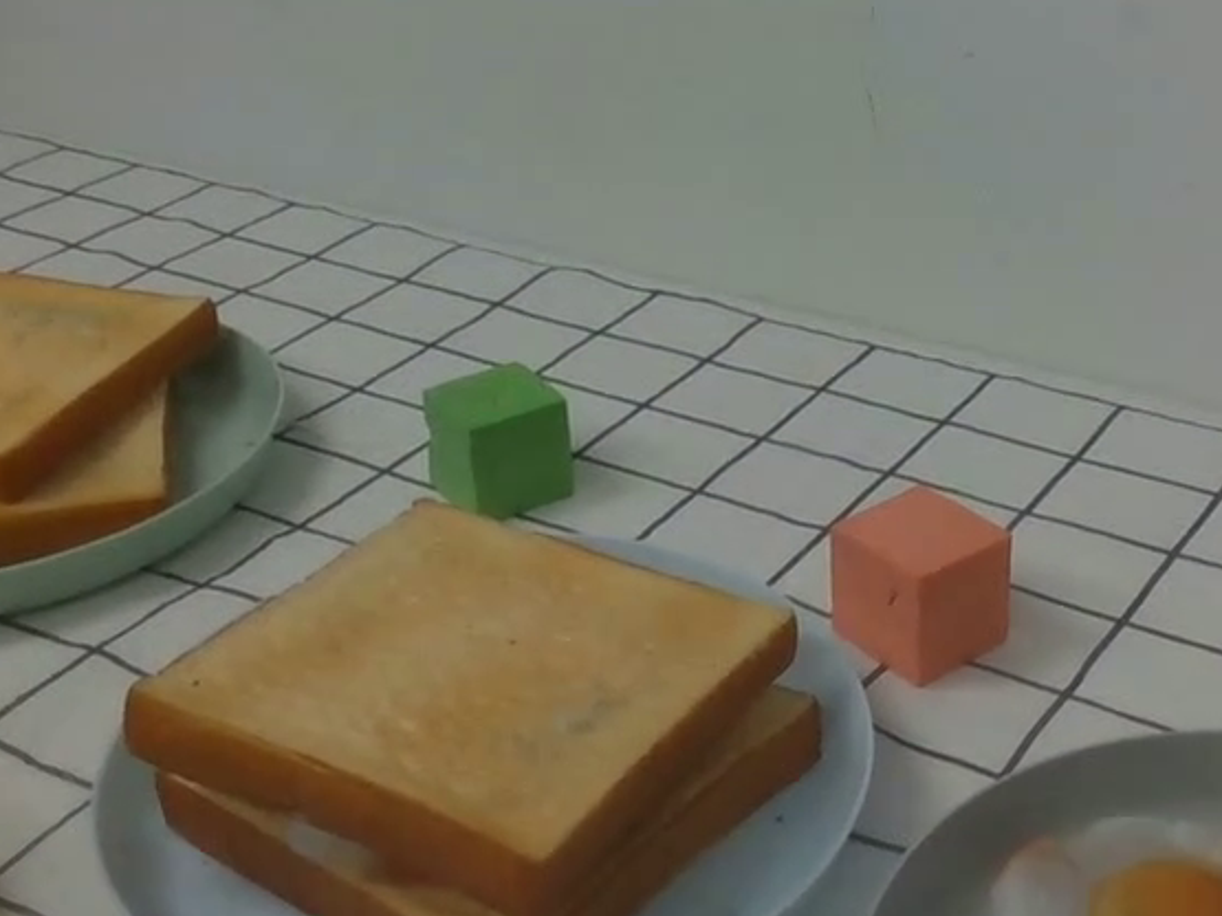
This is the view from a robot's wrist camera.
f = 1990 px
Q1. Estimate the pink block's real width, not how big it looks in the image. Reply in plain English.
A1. That'd be about 1.9 inches.

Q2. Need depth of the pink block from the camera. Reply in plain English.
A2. 21.1 inches from the camera.

